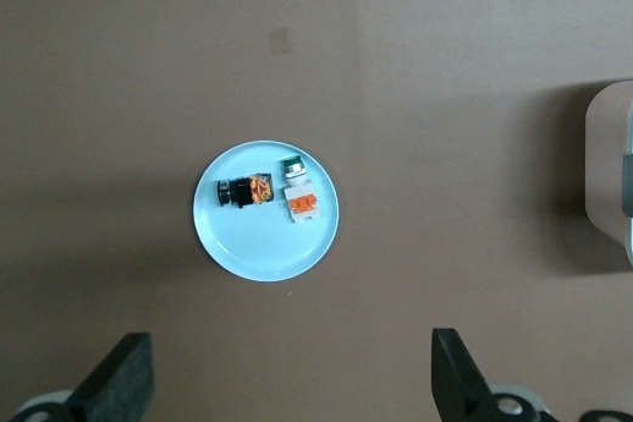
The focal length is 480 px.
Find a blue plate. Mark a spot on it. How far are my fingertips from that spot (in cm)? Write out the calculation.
Where the fingertips would meet: at (295, 341), depth ≈ 16.4 cm
Blue plate: at (254, 241), depth ≈ 62.0 cm
Ahead = object depth - fingertip depth = 62.0 - 16.4 = 45.6 cm
Right of the fingertips ≈ -8.2 cm
Down from the fingertips ≈ 4.2 cm
Straight-line distance = √(ahead² + right² + down²) = √(45.6² + (-8.2)² + 4.2²) = 46.5 cm
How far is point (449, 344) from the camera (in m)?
0.136
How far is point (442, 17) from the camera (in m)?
0.584
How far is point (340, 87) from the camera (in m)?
0.595
